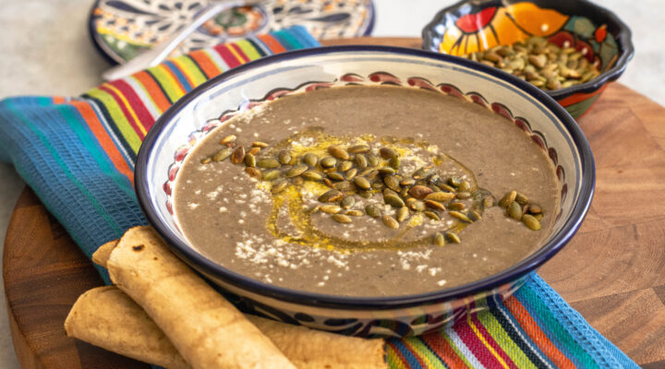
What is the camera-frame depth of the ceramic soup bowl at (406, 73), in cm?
65.8
